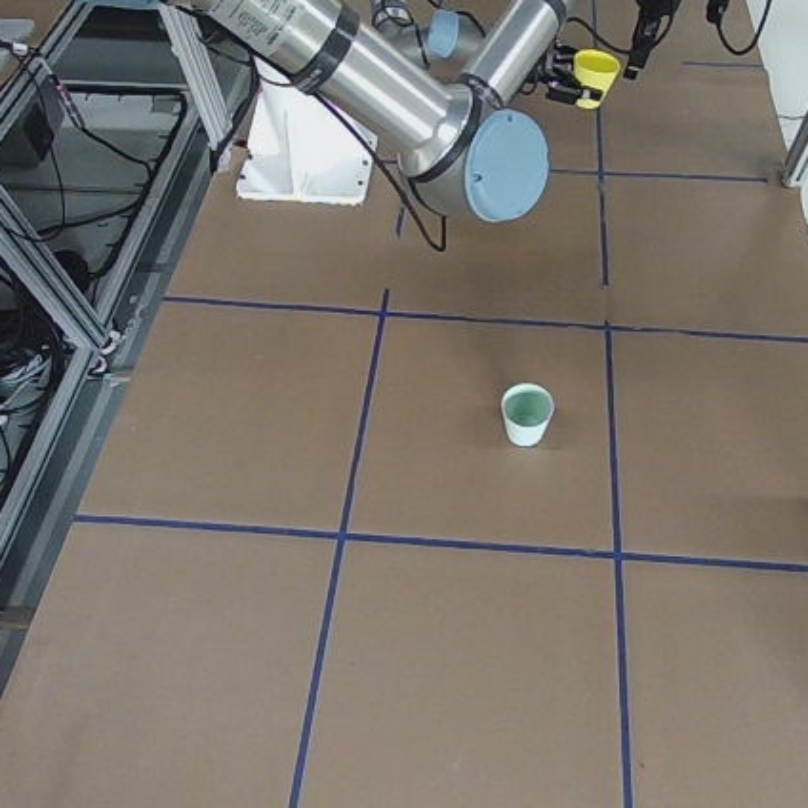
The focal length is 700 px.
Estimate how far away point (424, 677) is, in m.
0.92
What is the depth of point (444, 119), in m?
0.73
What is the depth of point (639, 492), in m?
1.06
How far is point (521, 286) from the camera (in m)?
1.29
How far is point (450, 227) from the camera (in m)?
1.38
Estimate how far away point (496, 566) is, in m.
1.00
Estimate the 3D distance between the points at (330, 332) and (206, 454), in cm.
28.6
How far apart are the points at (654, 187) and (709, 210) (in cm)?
12.1
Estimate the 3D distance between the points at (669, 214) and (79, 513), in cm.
115.1
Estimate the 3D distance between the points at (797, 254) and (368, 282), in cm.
81.3
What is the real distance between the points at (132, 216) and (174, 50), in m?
1.31
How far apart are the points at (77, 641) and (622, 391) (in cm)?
86.5
